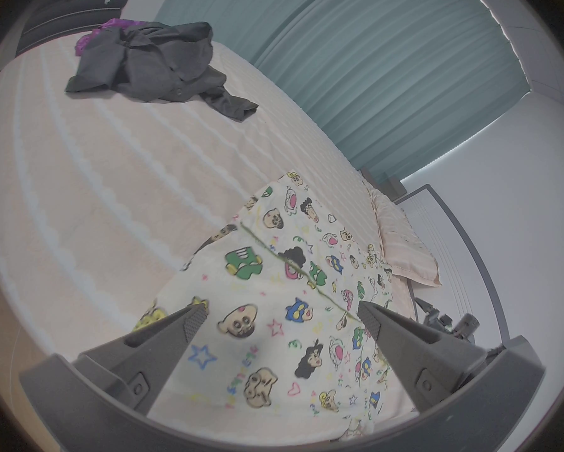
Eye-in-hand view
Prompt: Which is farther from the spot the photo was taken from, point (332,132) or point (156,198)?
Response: Point (332,132).

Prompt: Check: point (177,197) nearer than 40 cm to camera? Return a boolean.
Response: True

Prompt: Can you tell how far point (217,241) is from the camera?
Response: 18.7 cm.

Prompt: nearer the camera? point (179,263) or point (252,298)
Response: Point (179,263).

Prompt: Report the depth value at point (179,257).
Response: 15.8 cm.

